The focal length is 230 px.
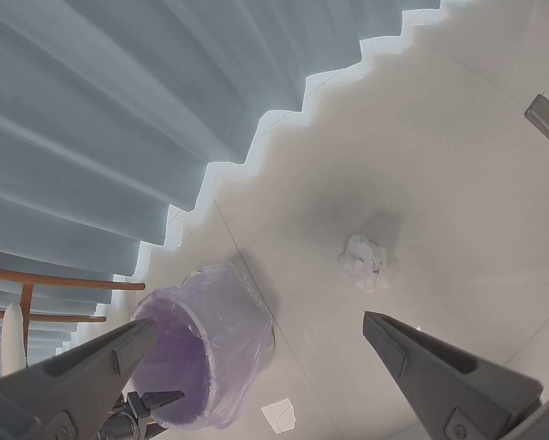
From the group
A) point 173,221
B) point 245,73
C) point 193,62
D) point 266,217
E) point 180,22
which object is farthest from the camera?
point 173,221

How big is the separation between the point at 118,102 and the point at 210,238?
0.419 m

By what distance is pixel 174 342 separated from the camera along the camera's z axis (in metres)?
0.357

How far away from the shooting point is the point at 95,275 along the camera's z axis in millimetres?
607

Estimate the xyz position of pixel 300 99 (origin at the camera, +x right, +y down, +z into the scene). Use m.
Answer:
(0.072, -0.318, 0.549)

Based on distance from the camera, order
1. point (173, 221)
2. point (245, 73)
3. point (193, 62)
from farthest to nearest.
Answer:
1. point (173, 221)
2. point (245, 73)
3. point (193, 62)

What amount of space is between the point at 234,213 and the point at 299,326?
1.105ft

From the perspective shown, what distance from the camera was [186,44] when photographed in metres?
0.347

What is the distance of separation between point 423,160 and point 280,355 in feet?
1.728

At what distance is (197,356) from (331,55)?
2.481ft

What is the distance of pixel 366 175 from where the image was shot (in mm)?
476

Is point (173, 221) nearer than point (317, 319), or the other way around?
point (317, 319)

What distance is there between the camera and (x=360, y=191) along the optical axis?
0.476 metres

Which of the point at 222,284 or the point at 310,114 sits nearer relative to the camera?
the point at 222,284

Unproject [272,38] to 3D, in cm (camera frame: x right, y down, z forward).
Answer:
(0.0, -37.3, 38.2)

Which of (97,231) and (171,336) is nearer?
(171,336)

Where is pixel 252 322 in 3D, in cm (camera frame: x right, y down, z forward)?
(-3.7, 18.1, 37.6)

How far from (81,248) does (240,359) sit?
0.598 meters

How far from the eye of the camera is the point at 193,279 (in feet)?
1.184

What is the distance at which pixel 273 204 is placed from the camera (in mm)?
568

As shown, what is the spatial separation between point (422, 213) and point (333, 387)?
1.286 feet

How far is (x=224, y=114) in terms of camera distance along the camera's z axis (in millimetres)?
493

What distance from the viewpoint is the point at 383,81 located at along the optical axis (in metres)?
0.501
